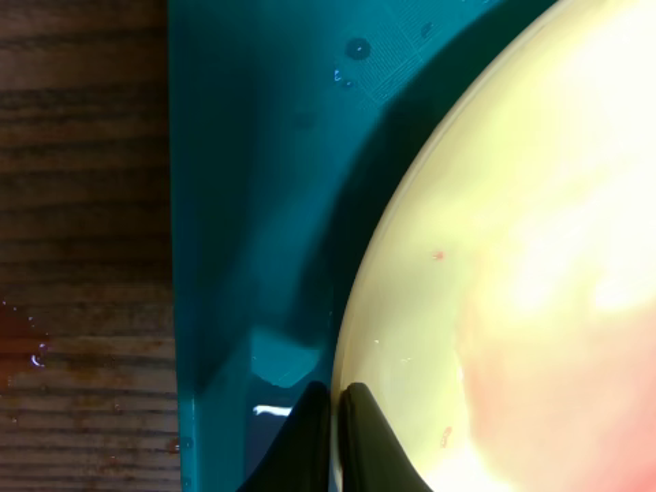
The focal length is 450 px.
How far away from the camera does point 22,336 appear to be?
9.9 centimetres

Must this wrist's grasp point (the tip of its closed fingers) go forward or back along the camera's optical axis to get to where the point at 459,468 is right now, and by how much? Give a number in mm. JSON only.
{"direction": "forward", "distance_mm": 26}

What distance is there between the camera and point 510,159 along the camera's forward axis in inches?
3.71

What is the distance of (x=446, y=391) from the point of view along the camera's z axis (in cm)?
11.2

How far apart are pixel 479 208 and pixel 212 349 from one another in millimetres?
69

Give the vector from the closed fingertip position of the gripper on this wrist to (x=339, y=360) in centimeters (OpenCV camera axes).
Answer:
(0.2, -0.7, 1.1)

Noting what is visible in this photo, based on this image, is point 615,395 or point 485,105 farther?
point 615,395

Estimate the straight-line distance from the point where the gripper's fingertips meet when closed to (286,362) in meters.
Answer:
0.018

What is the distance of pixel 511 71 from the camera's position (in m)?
0.089

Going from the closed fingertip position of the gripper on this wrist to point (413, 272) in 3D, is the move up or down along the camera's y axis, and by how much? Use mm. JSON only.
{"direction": "up", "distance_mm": 28}

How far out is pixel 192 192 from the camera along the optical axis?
0.303 feet

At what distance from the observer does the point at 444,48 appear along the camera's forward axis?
86mm

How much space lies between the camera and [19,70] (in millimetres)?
83

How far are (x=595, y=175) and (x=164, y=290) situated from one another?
0.328ft

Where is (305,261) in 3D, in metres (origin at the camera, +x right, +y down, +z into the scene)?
(-0.005, 0.004, 0.100)

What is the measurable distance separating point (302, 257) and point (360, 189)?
20 mm

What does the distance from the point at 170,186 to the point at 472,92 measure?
65mm

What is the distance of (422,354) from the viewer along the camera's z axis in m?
0.108

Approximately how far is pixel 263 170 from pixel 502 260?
5.8cm

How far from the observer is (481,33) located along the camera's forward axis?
86 mm

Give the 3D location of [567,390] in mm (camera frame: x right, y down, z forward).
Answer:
(65, 39, 118)

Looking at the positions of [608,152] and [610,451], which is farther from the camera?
[610,451]

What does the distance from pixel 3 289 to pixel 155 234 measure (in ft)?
0.114

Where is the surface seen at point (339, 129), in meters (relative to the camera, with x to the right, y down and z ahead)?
(0.002, -0.024, 0.090)
